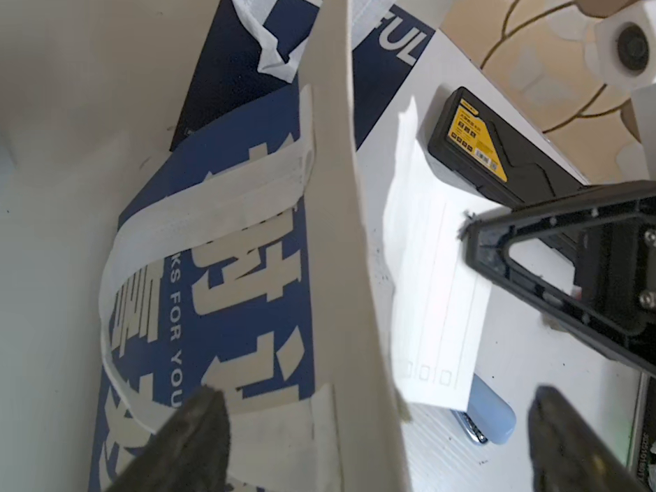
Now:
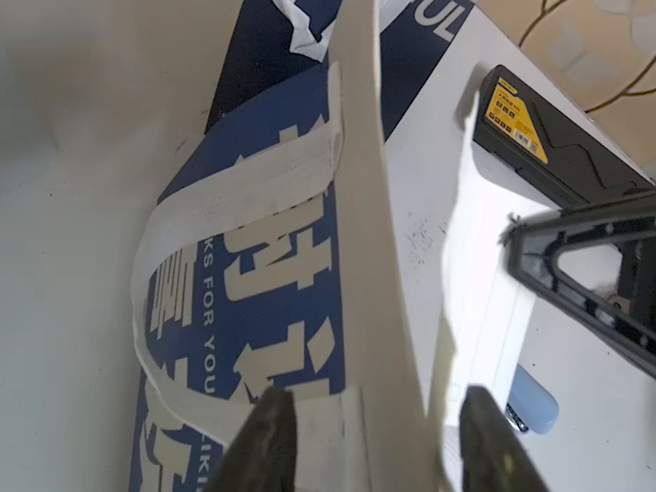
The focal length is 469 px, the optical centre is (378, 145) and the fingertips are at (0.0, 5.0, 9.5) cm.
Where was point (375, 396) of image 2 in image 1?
[346, 397]
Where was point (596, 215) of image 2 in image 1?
[541, 210]
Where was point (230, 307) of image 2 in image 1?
[198, 321]
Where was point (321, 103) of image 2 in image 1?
[291, 122]
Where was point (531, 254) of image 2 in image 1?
[485, 246]
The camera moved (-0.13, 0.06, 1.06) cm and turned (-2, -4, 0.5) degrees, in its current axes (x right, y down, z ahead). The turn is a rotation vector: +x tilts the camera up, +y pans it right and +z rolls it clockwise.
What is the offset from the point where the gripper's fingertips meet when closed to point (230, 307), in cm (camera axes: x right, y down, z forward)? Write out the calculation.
Match in image 1: (198, 321)
Lens distortion: small
Corrected for the turn = (198, 321) rotated by (2, 4, -0.5) degrees = (238, 300)
Disparity in x = 238 - 230 = 8 px, too small to triangulate
Depth ~ 20.0 cm
Right of the camera ~ -6.3 cm
Down from the camera ~ 6.5 cm
Offset = (right, down, depth) - fingertips = (-6.3, 6.5, 20.0) - (0.0, 5.0, 9.5) = (-6.3, 1.5, 10.5) cm
Is that point where the fingertips would close? no
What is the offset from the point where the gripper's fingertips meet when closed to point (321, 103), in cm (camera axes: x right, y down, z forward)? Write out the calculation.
Match in image 1: (291, 122)
Lens distortion: small
Corrected for the turn = (291, 122) rotated by (2, 4, -0.5) degrees = (324, 106)
Disparity in x = 324 - 321 = 3 px, too small to triangulate
Depth ~ 20.1 cm
Right of the camera = (x - centre x) * depth / focal length = (321 - 378) * 20.1 / 469 = -2.4 cm
Down from the camera = (y - centre y) * depth / focal length = (103 - 145) * 20.1 / 469 = -1.8 cm
Offset = (right, down, depth) - fingertips = (-2.4, -1.8, 20.1) - (0.0, 5.0, 9.5) = (-2.4, -6.8, 10.6) cm
Is that point where the fingertips would close? no
